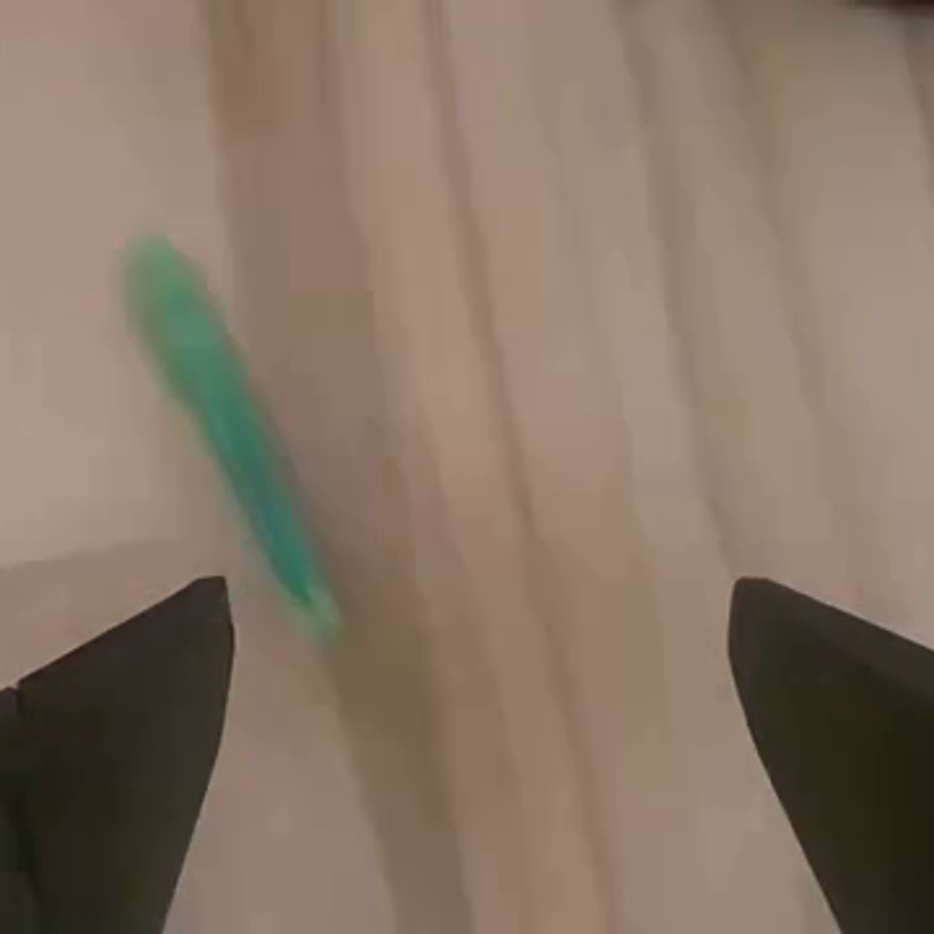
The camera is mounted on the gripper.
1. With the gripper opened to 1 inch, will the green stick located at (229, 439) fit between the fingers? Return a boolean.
true
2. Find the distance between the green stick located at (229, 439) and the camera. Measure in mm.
Estimated at 175 millimetres.
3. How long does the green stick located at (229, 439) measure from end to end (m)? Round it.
Estimated 0.09 metres.
